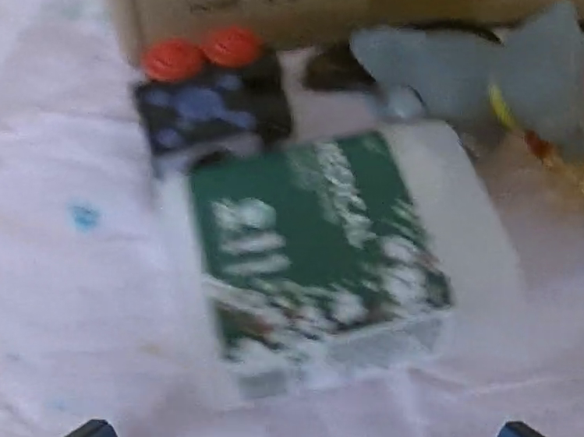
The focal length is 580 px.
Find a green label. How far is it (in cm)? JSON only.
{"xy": [323, 280], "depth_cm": 13.0}
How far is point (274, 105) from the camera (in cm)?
17.8
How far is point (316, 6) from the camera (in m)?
0.202
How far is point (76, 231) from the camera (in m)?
0.178
